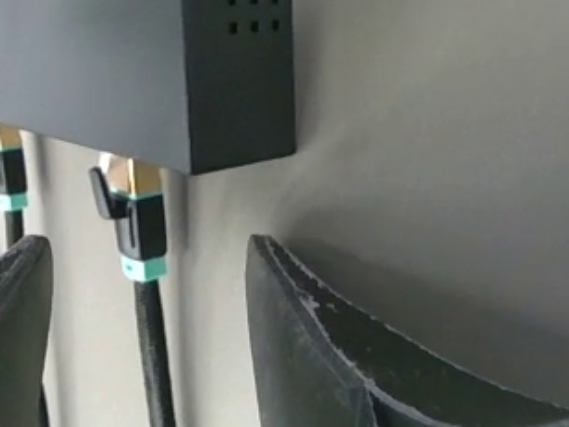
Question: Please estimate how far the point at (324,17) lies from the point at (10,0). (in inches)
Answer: Approximately 3.6 inches.

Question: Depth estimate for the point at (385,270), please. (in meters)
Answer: 0.134 meters from the camera.

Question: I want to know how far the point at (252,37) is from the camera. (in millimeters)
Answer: Close to 132 millimeters.

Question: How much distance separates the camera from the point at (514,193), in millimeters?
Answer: It's about 112 millimeters away.

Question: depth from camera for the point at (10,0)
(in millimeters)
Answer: Looks like 175 millimeters.

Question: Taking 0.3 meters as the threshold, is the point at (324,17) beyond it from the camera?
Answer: No

